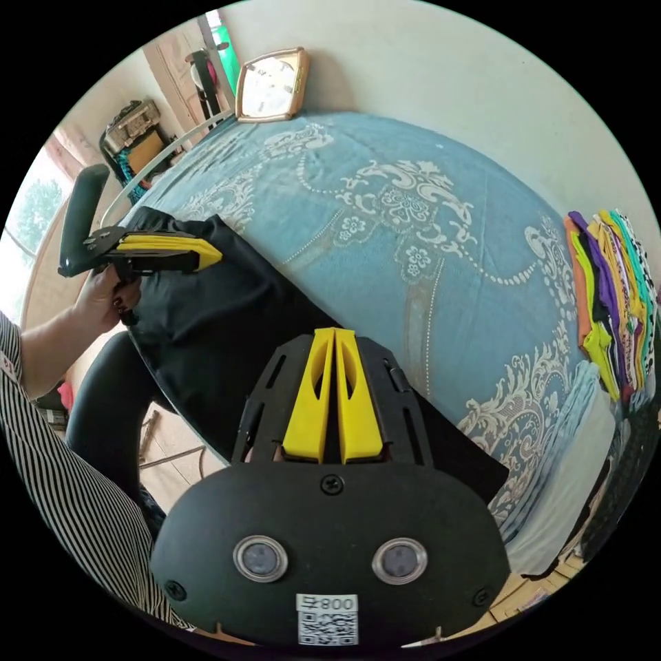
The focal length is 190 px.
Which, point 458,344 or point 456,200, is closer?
point 458,344

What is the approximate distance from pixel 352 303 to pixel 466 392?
0.220 metres

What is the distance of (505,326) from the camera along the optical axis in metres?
0.258

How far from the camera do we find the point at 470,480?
0.200 meters

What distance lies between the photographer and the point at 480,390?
23.9 cm

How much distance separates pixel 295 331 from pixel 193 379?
0.193 m

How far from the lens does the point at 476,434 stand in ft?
0.735

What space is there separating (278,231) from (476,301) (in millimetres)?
388

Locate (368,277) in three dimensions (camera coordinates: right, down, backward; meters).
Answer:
(0.056, -0.094, -0.297)

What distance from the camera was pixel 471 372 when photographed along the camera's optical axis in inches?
9.73

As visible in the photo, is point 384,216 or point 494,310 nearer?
point 494,310

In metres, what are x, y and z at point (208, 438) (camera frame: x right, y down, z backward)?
(-0.196, 0.162, -0.241)

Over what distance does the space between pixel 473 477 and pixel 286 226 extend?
1.814 ft

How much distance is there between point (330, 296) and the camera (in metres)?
0.293

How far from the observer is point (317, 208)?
1.135 feet

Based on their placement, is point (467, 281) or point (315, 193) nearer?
point (467, 281)

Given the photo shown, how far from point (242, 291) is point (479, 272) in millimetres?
428

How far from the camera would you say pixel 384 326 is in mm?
275

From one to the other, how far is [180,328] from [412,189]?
56.3 centimetres

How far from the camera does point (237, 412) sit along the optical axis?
0.250 metres

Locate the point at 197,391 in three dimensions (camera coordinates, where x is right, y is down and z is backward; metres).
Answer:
(-0.220, 0.090, -0.261)
